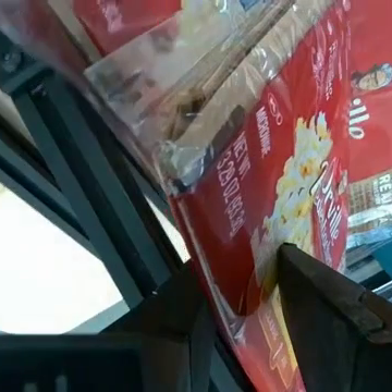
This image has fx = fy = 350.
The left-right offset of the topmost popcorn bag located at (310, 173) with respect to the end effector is 2 cm to the right.
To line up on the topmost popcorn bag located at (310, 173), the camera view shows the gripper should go up.
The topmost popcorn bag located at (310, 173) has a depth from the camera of 12 cm.
